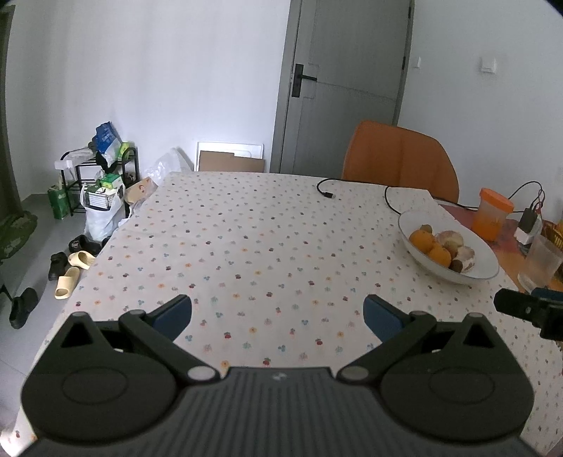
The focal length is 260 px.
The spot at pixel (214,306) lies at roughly 25.9 cm from the camera.
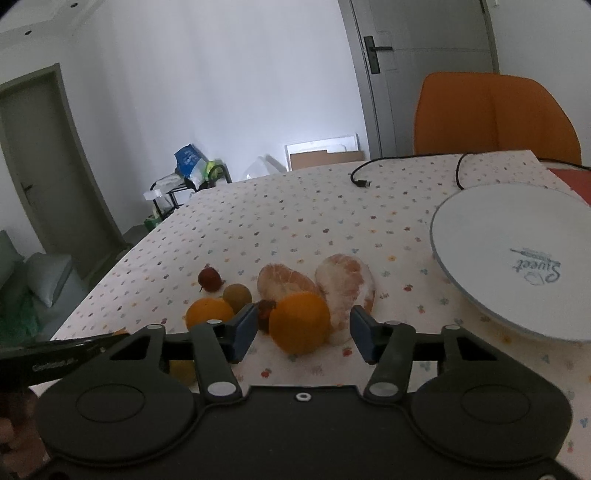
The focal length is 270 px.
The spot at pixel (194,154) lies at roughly 171.7 cm from the camera.
